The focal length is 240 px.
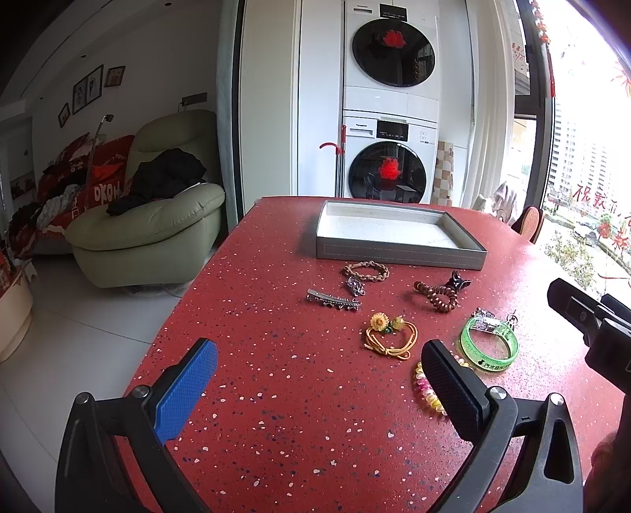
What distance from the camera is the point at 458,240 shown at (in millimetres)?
444

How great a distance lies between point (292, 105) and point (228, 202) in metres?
0.611

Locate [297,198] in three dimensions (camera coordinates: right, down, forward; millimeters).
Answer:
(-59, -206, 679)

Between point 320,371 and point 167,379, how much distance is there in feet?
0.502

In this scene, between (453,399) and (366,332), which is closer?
(453,399)

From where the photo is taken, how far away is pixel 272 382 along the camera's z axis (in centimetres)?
19.2

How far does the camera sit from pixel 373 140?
1259 mm

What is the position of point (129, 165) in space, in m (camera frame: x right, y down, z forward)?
(-1.364, -0.756, 1.250)

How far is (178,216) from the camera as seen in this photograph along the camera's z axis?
882 millimetres

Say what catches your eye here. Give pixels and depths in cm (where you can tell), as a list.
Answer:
- silver hair clip (333, 302): 27.8 cm
- yellow flower cord bracelet (391, 334)
- grey tray (398, 255): 35.6 cm
- green bangle (489, 347)
- green armchair (158, 221): 87.8 cm

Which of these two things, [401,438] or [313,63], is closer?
[401,438]

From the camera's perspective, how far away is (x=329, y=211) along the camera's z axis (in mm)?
542

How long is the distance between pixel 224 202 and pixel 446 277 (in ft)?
4.037

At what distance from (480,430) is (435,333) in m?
0.203

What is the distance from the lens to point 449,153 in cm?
131.0

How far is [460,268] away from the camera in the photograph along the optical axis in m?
0.357

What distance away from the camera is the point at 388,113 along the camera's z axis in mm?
1161

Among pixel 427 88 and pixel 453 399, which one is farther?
pixel 427 88
